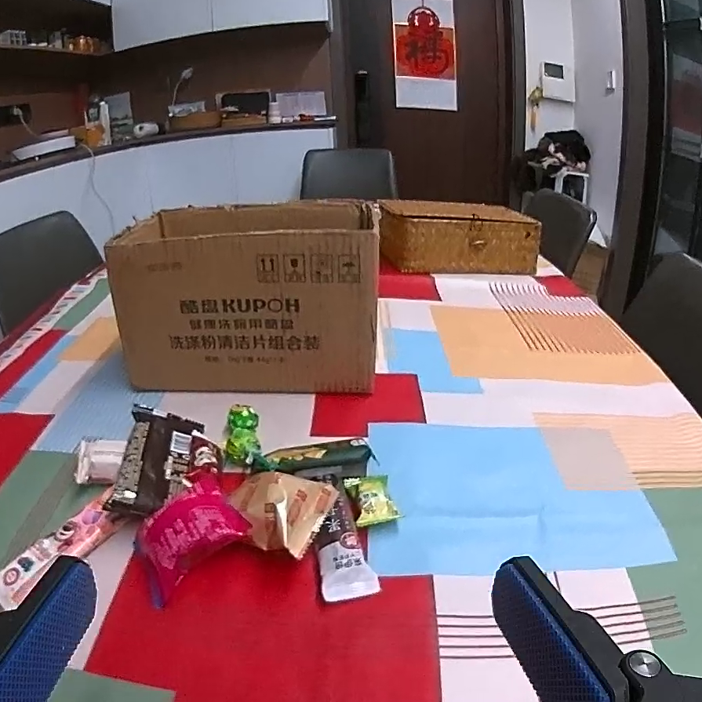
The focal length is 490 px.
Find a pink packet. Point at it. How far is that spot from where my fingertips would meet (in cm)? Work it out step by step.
Where the fingertips would meet: at (298, 549), depth ~ 12.9 cm
Pink packet: at (198, 521), depth ~ 26.2 cm
Forward = object depth - fingertip depth = 26.2 - 12.9 = 13.3 cm
Right of the fingertips ~ -5.5 cm
Down from the fingertips ~ 2.2 cm
Straight-line distance = sqrt(forward**2 + right**2 + down**2) = sqrt(13.3**2 + (-5.5)**2 + 2.2**2) = 14.6 cm
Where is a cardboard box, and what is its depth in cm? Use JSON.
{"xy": [245, 298], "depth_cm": 38.5}
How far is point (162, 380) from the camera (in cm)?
44.3
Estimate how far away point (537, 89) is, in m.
1.782
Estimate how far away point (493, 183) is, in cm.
227.4
